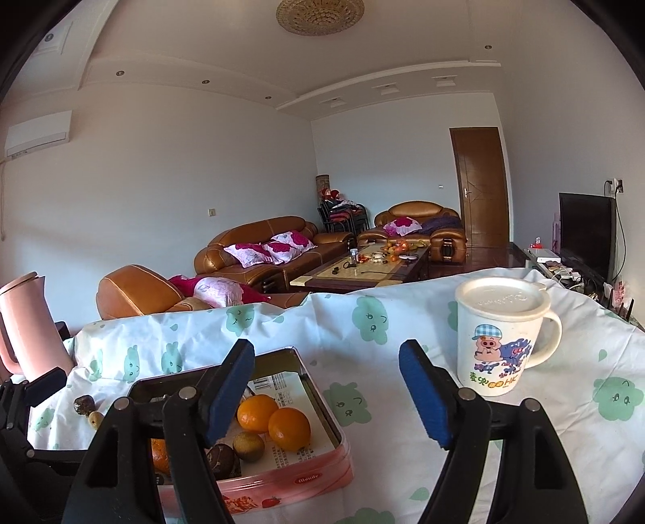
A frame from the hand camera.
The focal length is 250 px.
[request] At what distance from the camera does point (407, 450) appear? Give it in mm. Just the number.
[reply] 154
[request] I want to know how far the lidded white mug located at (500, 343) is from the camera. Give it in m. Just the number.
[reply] 0.161
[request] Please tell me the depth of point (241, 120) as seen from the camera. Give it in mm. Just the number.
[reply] 2921
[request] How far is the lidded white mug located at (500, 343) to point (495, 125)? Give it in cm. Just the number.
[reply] 466.3
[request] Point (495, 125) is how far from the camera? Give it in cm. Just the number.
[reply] 284.8
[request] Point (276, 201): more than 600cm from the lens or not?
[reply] no
